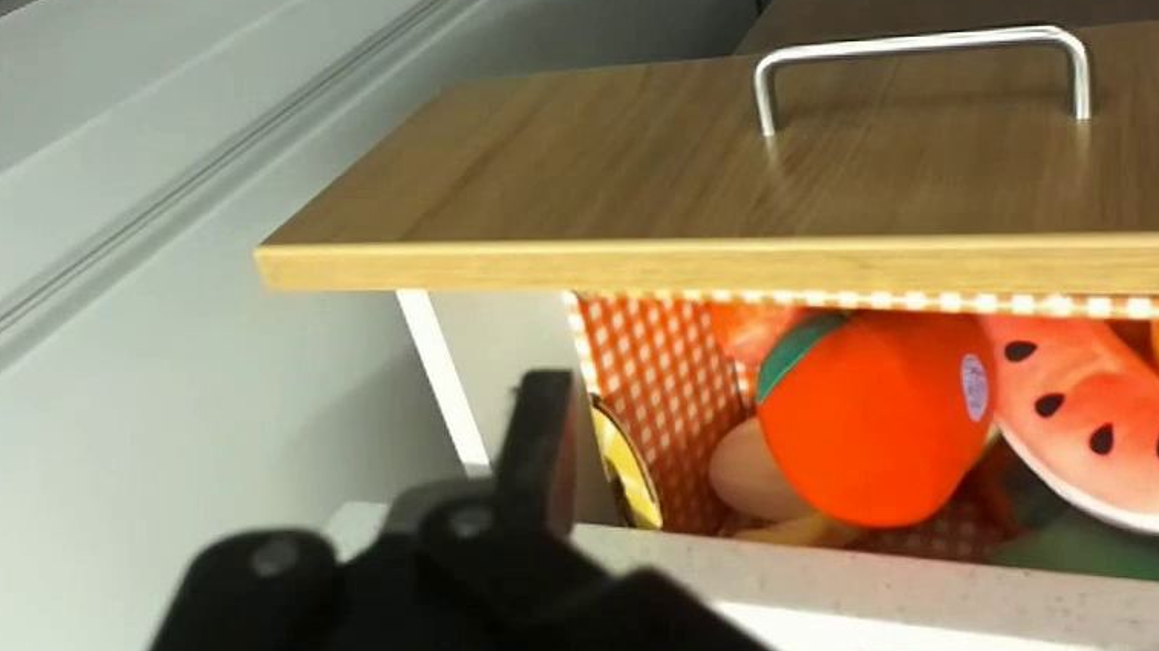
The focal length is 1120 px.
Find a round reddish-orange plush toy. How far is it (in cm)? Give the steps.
Position in the image: (878, 397)
Edges: (760, 419), (989, 419)
Span in the image = 989 − 760 = 229 px
Real span ≈ 7.5 cm
Depth = focal length × real span / span in the image = 1120 × 7.5 / 229 = 36.7 cm
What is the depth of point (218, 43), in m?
0.49
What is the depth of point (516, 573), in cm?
10.7
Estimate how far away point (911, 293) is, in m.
0.33
